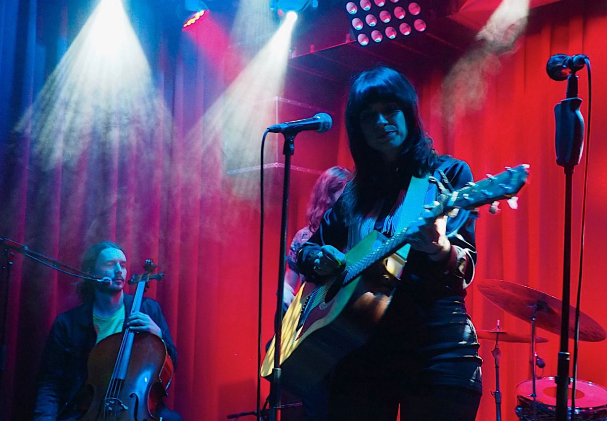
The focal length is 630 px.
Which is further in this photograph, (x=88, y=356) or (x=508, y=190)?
(x=88, y=356)

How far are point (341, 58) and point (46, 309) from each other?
310 cm

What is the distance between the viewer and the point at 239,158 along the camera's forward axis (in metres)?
5.67

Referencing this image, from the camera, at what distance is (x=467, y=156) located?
5.16m

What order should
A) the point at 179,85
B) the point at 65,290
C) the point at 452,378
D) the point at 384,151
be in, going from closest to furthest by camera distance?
the point at 452,378
the point at 384,151
the point at 65,290
the point at 179,85

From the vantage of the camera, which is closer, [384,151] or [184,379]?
[384,151]

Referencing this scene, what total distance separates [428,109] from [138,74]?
96.8 inches

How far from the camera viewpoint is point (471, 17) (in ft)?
15.5

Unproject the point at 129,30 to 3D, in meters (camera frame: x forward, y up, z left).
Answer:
(5.04, 1.43, 1.38)

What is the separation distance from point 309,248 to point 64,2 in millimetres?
3483

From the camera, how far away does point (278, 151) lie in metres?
5.76

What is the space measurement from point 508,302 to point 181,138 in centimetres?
292

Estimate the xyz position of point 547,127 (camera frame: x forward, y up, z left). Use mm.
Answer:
(4700, 617, -1811)

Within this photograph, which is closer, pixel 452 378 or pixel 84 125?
pixel 452 378

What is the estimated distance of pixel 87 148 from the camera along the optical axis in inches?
182

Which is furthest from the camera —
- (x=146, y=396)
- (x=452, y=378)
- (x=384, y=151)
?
(x=146, y=396)

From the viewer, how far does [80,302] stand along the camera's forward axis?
173 inches

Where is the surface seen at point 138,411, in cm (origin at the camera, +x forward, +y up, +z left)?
(332, -105, 86)

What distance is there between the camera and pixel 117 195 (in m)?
4.78

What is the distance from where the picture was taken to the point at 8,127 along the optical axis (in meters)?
4.23

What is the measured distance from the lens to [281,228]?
2.02 metres

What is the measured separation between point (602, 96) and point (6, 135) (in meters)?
4.07

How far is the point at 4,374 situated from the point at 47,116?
1.77 m
